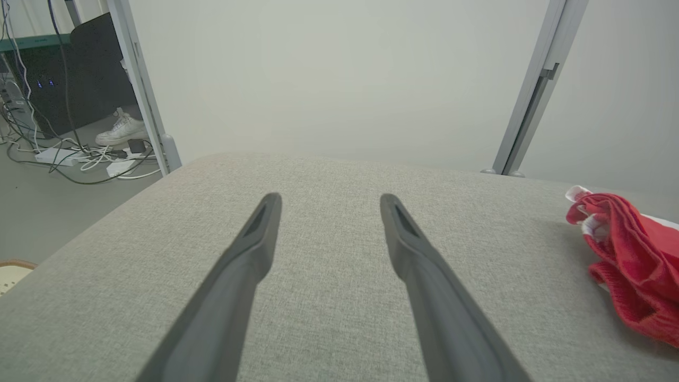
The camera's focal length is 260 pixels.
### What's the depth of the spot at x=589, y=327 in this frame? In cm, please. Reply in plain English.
It's roughly 18.6 cm from the lens.

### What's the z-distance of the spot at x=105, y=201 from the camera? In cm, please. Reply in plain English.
Maybe 107.0 cm.

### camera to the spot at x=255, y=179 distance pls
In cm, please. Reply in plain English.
Around 37.8 cm.

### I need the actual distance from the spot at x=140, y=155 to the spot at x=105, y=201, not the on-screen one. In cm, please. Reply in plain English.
Straight line: 36.5 cm.

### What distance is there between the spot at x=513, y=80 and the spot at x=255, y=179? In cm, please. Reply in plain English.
Somewhere around 59.7 cm.

